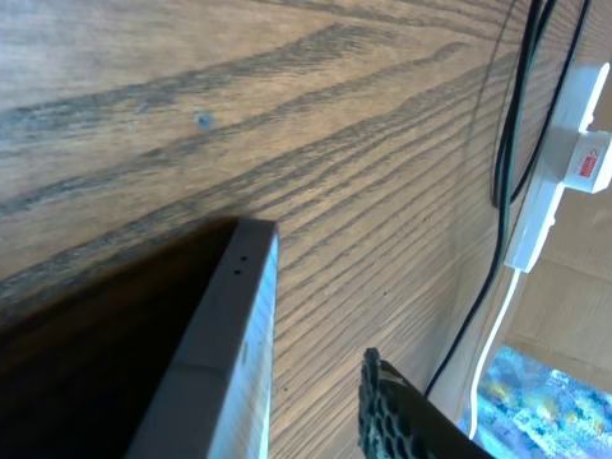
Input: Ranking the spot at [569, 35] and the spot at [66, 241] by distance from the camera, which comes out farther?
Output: the spot at [569, 35]
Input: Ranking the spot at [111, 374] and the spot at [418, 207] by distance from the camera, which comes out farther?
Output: the spot at [418, 207]
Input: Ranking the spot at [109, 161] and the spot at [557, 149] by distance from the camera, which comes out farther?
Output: the spot at [557, 149]
